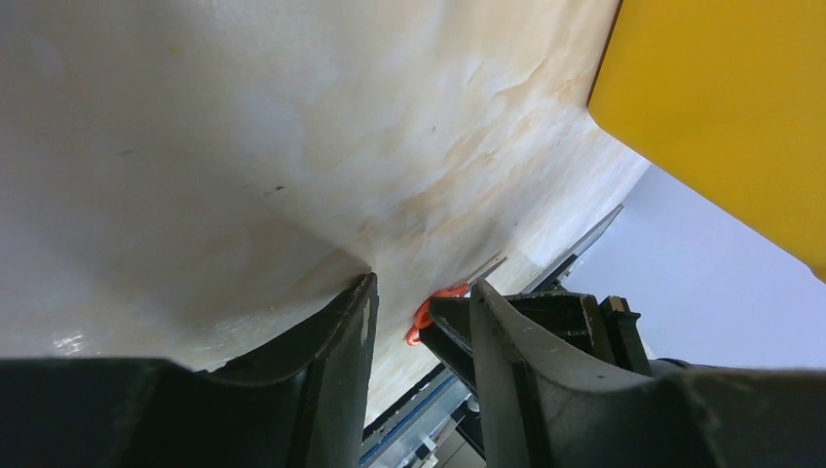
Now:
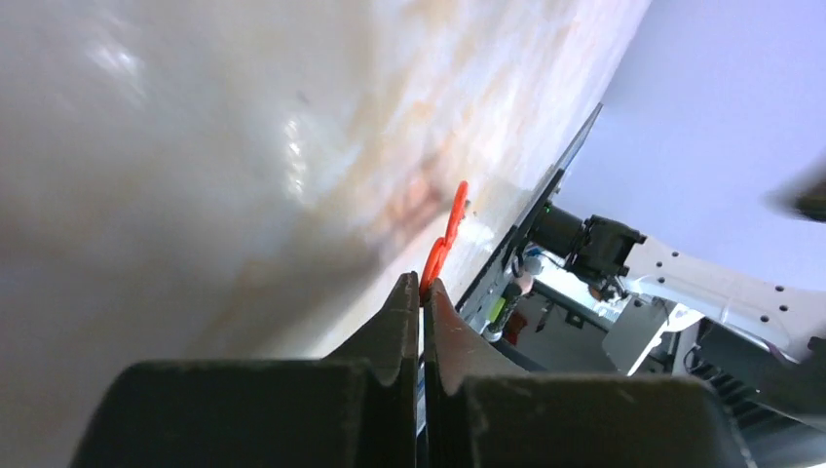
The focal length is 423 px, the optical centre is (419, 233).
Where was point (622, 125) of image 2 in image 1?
[639, 228]
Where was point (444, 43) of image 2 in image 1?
[513, 120]
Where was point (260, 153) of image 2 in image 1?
[405, 155]
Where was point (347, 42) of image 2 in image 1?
[465, 106]
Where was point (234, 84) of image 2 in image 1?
[413, 114]
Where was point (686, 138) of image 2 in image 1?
[696, 253]
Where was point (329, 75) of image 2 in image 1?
[451, 122]
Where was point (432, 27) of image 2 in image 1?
[510, 108]
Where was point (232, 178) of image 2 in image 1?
[389, 164]
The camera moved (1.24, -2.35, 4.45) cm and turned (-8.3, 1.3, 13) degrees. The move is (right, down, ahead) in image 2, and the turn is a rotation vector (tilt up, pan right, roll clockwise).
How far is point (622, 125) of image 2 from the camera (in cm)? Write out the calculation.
Match in image 1: (639, 228)
Lens distortion: small
Without the rotation = (639, 228) rotated by (8.3, -1.3, -13) degrees = (618, 118)
Shift in y = 118 − 125 = -7 px, too small to triangulate
Depth by eye ≈ 78.0 cm
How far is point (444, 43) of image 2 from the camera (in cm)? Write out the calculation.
Match in image 1: (513, 120)
Lens distortion: small
Without the rotation = (513, 120) rotated by (8.3, -1.3, -13) degrees = (472, 34)
Shift in x = 472 − 444 = 28 px
Pixels from centre = 472 − 419 = 53 px
Depth = (focal length × move right − pixels from centre × move ahead) ÷ shift = (423 × 1.24 − 53 × 4.45) ÷ 28 = (524.52 − 235.85) ÷ 28 = 288.67 ÷ 28 = 10.3 cm
